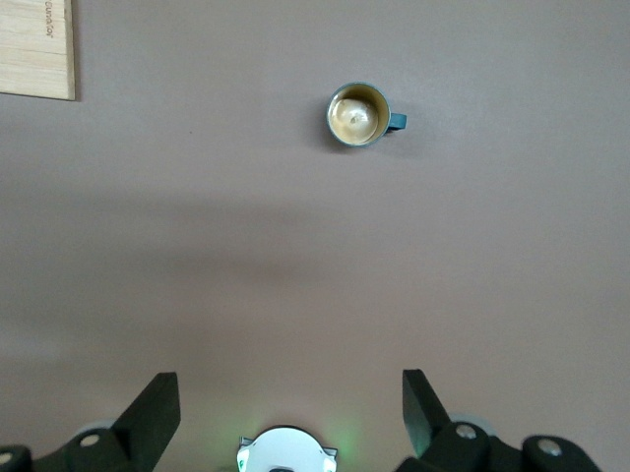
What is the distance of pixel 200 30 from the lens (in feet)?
1.84

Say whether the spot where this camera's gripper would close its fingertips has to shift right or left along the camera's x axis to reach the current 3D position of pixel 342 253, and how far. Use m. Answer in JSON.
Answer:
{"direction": "right", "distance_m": 0.051}

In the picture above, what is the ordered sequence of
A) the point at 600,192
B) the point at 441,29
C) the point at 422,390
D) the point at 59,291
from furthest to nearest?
the point at 59,291 > the point at 600,192 > the point at 441,29 > the point at 422,390

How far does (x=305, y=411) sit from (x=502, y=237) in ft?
1.51

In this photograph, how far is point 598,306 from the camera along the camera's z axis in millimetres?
626

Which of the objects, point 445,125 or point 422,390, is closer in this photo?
point 422,390

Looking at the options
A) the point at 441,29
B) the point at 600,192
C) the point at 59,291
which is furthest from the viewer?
the point at 59,291

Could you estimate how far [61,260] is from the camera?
2.141 ft

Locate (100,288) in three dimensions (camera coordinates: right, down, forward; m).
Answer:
(-0.379, 0.089, 0.662)

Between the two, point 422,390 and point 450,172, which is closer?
point 422,390

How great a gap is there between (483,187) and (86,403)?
2.662 feet

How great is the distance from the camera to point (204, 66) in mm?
573

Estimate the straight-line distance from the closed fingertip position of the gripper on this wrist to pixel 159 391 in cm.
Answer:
5.4

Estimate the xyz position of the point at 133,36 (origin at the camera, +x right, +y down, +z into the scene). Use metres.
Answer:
(-0.277, -0.303, 0.568)

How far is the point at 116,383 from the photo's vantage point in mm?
703

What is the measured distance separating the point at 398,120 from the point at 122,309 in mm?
560

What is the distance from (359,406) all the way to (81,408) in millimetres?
528

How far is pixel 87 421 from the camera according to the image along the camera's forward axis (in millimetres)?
725

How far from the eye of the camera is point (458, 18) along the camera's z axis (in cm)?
54.1

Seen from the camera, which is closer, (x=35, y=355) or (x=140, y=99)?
(x=140, y=99)

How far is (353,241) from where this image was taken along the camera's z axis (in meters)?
0.62

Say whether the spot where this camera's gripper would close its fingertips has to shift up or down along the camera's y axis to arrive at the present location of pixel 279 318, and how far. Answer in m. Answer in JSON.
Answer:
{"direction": "down", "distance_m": 0.079}

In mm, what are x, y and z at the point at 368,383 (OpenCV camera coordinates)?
(91, 262, 678)

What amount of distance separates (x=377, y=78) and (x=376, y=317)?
0.38m

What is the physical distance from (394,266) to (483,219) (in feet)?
0.53

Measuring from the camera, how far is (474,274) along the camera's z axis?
62.4 cm

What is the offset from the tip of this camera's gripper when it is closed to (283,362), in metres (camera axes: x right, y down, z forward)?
(-0.049, 0.162, 0.512)
